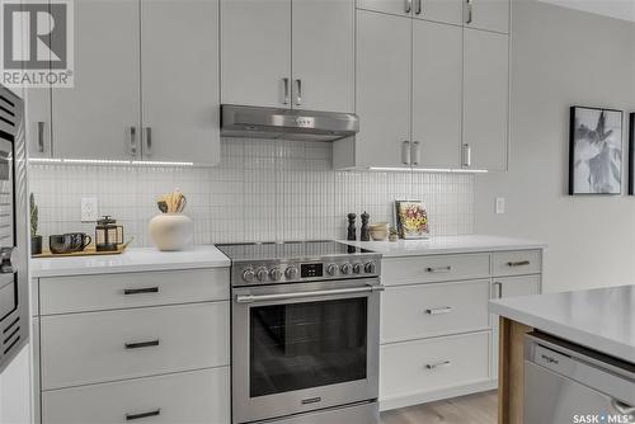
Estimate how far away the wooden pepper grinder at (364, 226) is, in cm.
293.0
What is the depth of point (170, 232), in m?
2.346
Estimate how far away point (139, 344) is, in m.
1.986
